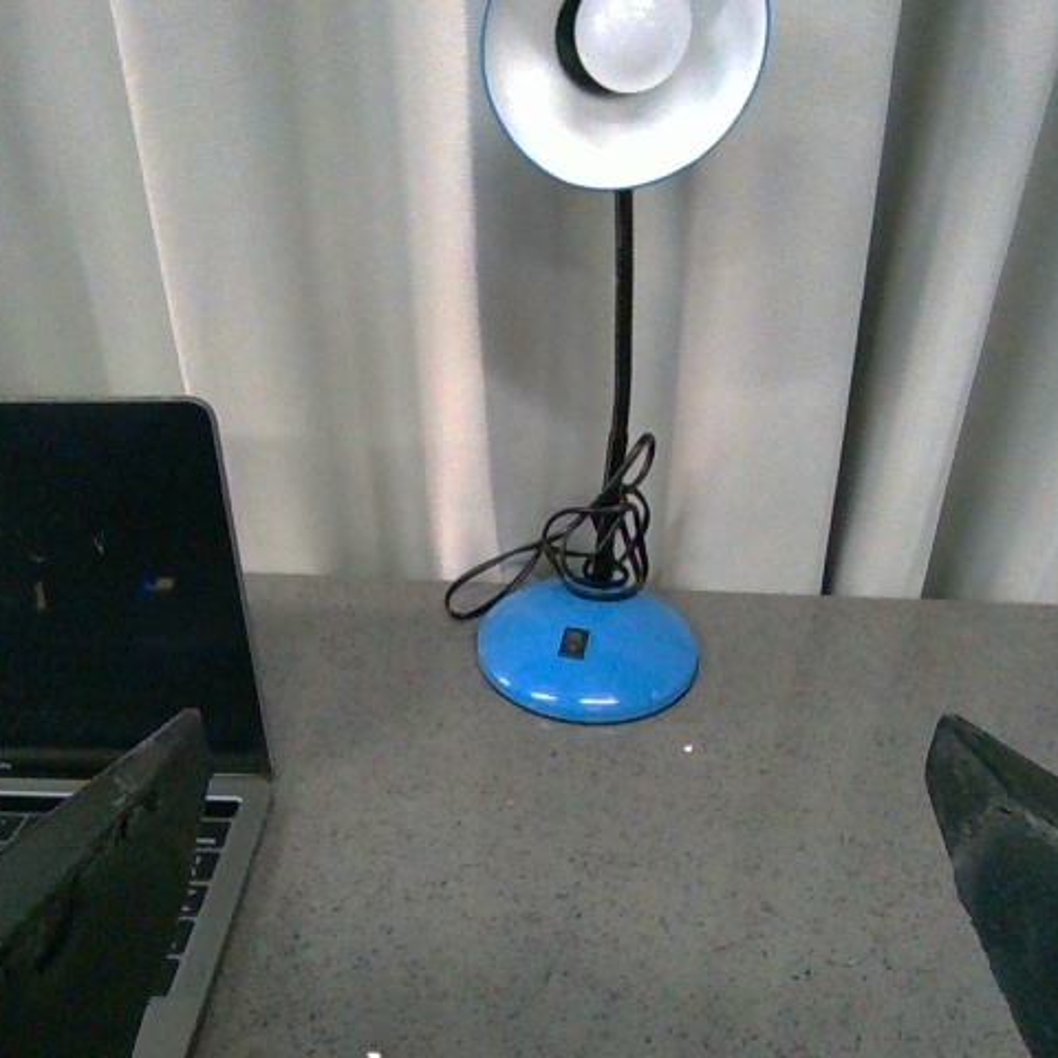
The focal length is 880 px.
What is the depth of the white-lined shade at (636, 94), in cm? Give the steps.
Real size ≈ 10.8 cm
Edges: (488, 94), (750, 94)
Apparent size = 750 − 488 = 262 px
Depth = focal length × real size ÷ apparent size = 880 × 10.8 ÷ 262 = 36.3 cm
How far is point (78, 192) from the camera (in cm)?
55.6
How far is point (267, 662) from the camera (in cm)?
55.9
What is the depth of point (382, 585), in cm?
64.2
